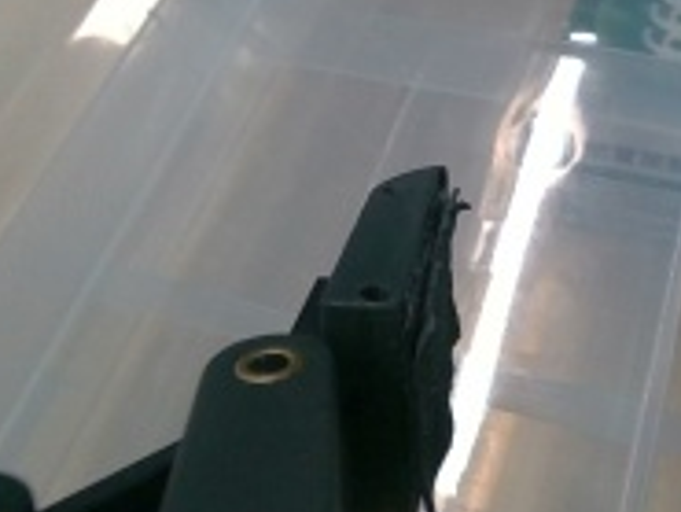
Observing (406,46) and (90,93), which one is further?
(90,93)

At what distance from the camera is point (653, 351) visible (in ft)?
0.915

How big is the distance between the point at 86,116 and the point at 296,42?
0.107m

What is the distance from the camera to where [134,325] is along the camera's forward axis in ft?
1.147

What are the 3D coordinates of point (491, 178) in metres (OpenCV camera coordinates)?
(0.063, -0.032, 0.328)

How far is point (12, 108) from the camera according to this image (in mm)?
429

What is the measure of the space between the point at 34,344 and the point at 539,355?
0.206 meters

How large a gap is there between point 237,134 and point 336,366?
1.031 feet

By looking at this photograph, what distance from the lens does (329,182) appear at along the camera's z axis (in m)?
0.354

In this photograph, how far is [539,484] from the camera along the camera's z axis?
0.272 metres

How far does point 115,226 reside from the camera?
37.6 centimetres

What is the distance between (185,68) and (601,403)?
0.259 meters

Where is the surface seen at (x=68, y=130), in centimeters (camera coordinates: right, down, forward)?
(-12.8, -6.1, 41.2)

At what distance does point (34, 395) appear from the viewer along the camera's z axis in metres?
0.347

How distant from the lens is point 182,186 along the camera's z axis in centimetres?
37.7

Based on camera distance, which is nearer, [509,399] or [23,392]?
[509,399]

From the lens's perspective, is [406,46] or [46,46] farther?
[46,46]

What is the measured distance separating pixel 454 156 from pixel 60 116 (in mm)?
201

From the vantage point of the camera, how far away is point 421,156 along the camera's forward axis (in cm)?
34.5

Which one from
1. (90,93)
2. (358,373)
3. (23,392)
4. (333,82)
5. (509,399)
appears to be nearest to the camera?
(358,373)

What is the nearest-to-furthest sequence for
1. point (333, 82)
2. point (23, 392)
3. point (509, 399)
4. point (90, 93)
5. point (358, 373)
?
point (358, 373) < point (509, 399) < point (23, 392) < point (333, 82) < point (90, 93)

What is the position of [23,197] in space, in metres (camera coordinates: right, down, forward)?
(-0.141, -0.028, 0.399)

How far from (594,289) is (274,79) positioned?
187 millimetres
